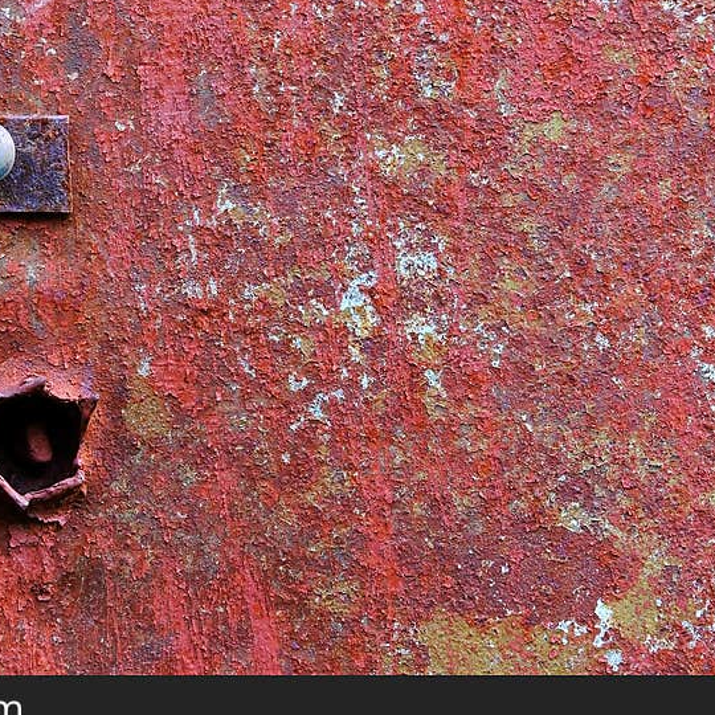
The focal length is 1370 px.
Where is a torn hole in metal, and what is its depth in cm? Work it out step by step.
Location: (31, 441)
Endpoints: (13, 503), (48, 381)
Size in the image = √((48 - 13)² + (503 - 381)²) = 127 px
Real size ≈ 4.0 cm
Distance from the camera = focal length × real size / size in the image = 1370 × 4.0 / 127 = 43.1 cm
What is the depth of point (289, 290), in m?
0.43
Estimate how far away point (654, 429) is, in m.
0.44
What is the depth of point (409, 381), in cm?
43.2
